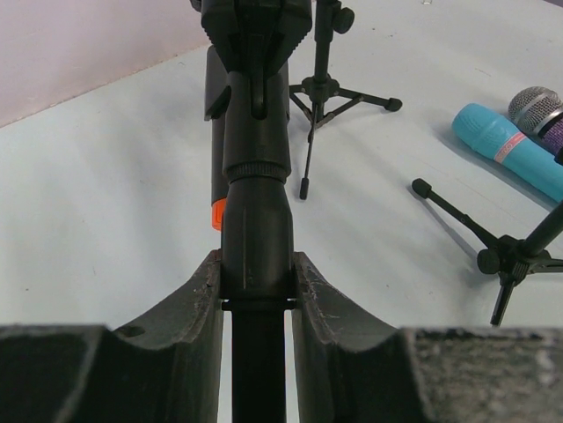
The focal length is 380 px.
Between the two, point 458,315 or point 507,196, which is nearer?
point 458,315

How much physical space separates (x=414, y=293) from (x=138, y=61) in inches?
20.16

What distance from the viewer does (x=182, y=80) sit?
54.3cm

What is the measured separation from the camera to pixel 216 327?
9.4 cm

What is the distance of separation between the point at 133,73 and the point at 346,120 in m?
0.336

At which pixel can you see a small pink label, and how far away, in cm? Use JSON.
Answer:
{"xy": [509, 148], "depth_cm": 40.6}

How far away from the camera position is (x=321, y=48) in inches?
14.95

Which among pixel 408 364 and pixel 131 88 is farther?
pixel 131 88

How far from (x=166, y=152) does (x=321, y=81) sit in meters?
0.200

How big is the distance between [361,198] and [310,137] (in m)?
0.086

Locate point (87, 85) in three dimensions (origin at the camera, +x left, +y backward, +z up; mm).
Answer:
(289, -548, 188)

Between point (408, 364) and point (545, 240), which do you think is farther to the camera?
point (545, 240)

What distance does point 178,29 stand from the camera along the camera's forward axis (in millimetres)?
582

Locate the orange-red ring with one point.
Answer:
(218,214)

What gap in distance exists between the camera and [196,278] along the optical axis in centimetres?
11.2

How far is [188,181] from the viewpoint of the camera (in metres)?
0.427

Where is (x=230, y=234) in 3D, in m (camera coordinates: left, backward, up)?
(0.016, -0.120, -0.007)

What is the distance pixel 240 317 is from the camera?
0.114 meters

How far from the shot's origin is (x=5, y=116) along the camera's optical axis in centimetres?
50.5
